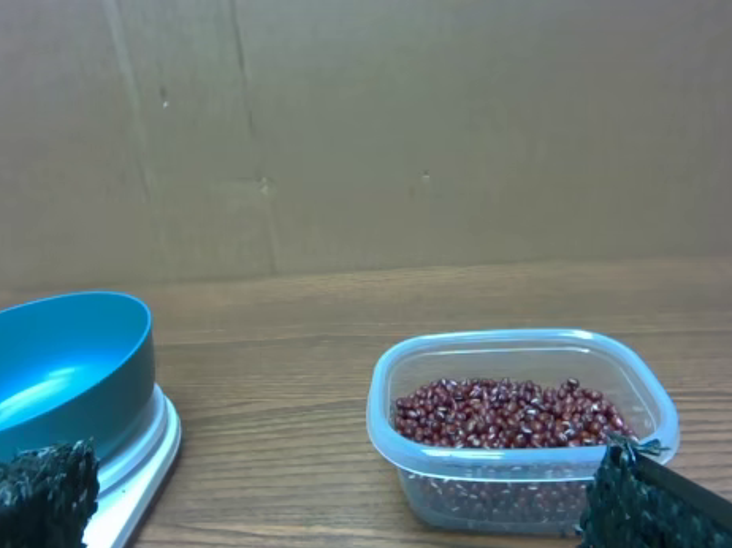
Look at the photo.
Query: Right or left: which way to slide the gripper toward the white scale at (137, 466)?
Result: Easy: left.
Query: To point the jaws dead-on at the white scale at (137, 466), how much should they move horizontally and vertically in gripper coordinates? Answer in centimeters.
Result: Go 13.8 centimeters to the left and 17.5 centimeters down.
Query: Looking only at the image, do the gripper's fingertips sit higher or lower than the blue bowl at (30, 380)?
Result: In the image, the gripper's fingertips appear lower than the blue bowl at (30, 380).
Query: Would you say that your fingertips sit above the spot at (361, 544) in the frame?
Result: Yes.
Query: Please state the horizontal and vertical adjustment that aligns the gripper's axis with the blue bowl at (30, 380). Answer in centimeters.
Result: The alignment correction needed for the blue bowl at (30, 380) in the end effector's frame is 24.4 centimeters to the left and 15.8 centimeters down.
